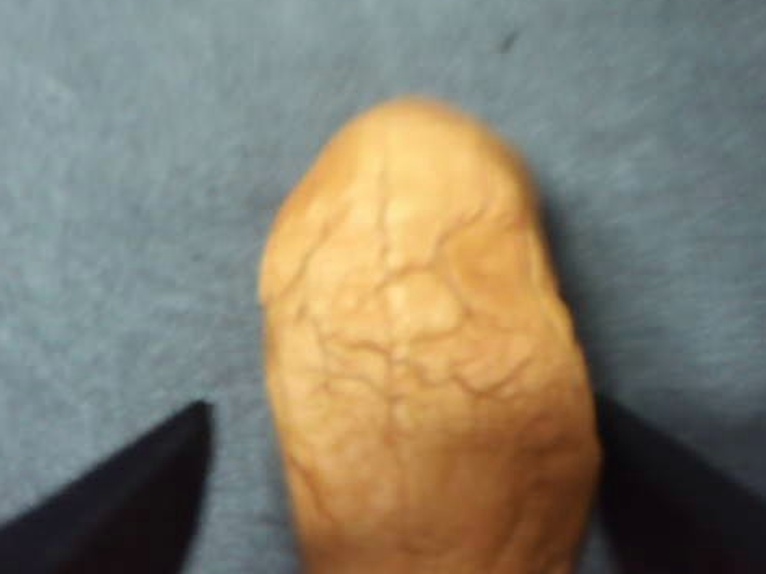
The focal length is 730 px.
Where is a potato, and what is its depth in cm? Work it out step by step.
Pixel: (426, 381)
Opposite edges: (272, 405), (577, 344)
Span in pixels = sqrt((577 - 272)^2 + (405 - 344)^2) = 311 px
True span ≈ 4.7 cm
Distance = focal length * true span / span in pixels = 730 * 4.7 / 311 = 11.0 cm
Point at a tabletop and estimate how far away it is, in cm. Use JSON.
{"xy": [60, 152], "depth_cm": 15.9}
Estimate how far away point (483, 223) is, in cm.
11.3
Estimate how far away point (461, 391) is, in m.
0.105
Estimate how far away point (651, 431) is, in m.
0.107
